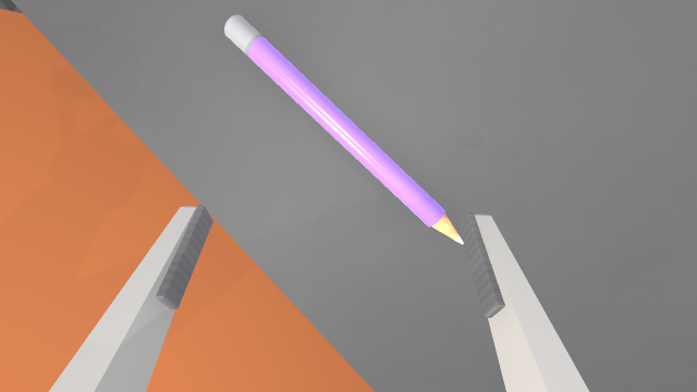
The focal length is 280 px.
### Is it the case that the surface at (188, 359) lies farther from the camera than the pen at (338, 124)? Answer in JSON.
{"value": true}

### how far away is the surface at (560, 323) from the camera in this shot
Answer in centimeters. Answer in JSON.
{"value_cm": 12.3}

### Camera distance of the surface at (59, 3), in centimeters? Answer in JSON.
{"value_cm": 12.6}

